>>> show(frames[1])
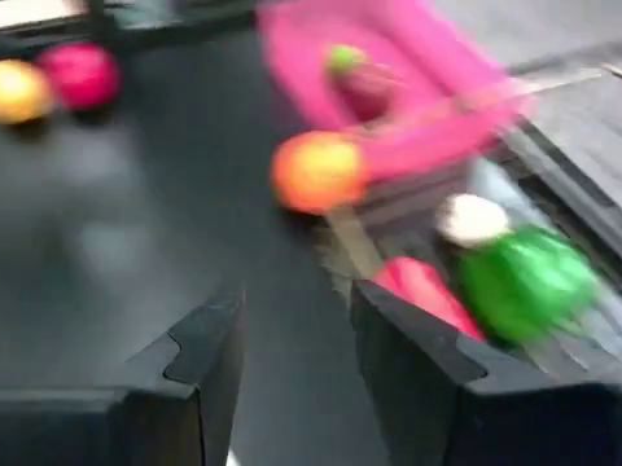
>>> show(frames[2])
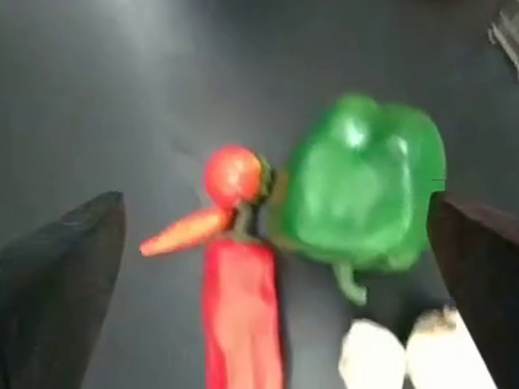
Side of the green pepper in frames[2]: right.
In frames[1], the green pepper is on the right.
